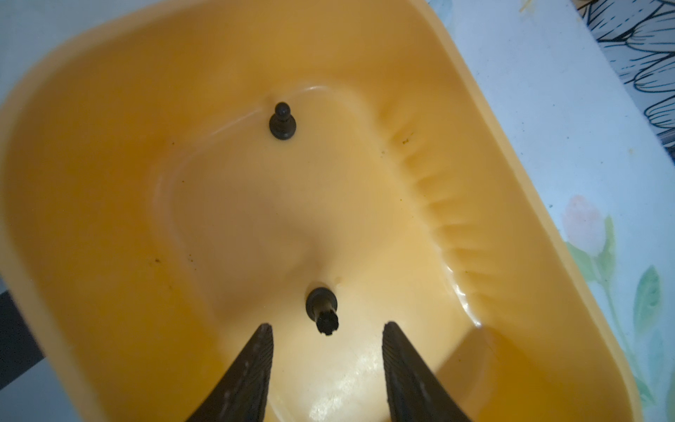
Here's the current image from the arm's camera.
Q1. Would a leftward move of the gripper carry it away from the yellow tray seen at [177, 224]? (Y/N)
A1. N

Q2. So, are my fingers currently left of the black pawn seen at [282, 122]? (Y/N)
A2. N

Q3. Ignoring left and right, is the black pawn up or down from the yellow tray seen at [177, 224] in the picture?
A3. up

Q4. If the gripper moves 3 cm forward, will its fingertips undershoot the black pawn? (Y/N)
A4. Y

